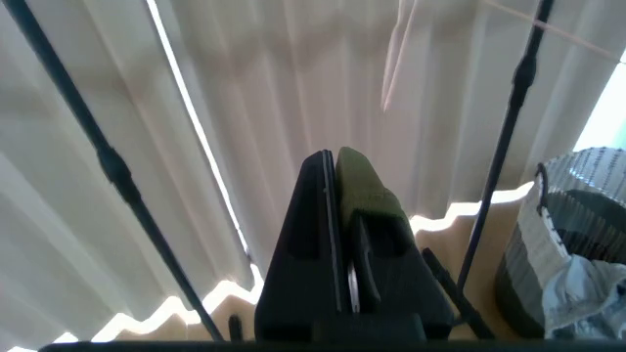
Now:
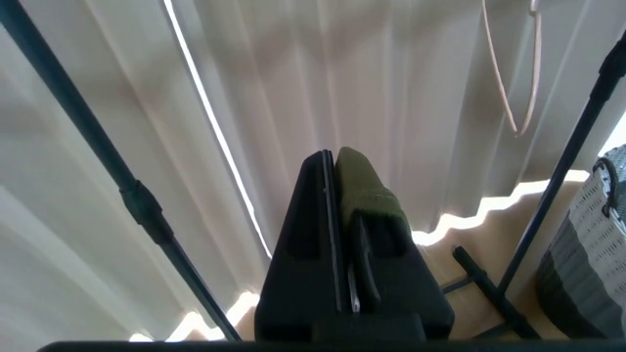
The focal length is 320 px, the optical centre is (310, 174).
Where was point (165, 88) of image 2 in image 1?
[151, 84]
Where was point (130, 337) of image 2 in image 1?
[115, 319]
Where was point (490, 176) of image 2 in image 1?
[456, 182]
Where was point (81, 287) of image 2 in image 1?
[70, 262]
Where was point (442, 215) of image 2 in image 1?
[413, 216]
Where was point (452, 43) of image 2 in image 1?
[408, 57]
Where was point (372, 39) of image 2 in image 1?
[333, 50]
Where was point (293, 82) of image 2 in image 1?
[263, 84]
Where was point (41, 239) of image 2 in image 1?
[36, 212]
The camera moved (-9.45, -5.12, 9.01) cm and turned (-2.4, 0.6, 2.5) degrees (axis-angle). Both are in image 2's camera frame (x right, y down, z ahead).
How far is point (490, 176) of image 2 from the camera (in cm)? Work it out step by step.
Match in image 1: (456, 182)
Lens distortion: small
Corrected for the turn = (456, 182) rotated by (2.4, -0.6, -2.5) degrees = (452, 162)
Shift in x = 452 - 490 = -38 px
Pixels from centre = 452 - 310 = 142 px
Depth = (focal length * move right - pixels from centre * move ahead) / shift = (320 * (-9.45) - 142 * 9.01) / (-38) = (-3024 - 1279.42) / (-38) = -4303.42 / (-38) = 113.2 cm
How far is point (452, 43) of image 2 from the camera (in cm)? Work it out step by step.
Match in image 1: (408, 57)
Lens distortion: small
Corrected for the turn = (408, 57) rotated by (2.4, -0.6, -2.5) degrees = (400, 38)
Shift in x = 400 - 452 = -52 px
Pixels from centre = 400 - 310 = 90 px
Depth = (focal length * move right - pixels from centre * move ahead) / shift = (320 * (-9.45) - 90 * 9.01) / (-52) = (-3024 - 810.9) / (-52) = -3834.9 / (-52) = 73.7 cm
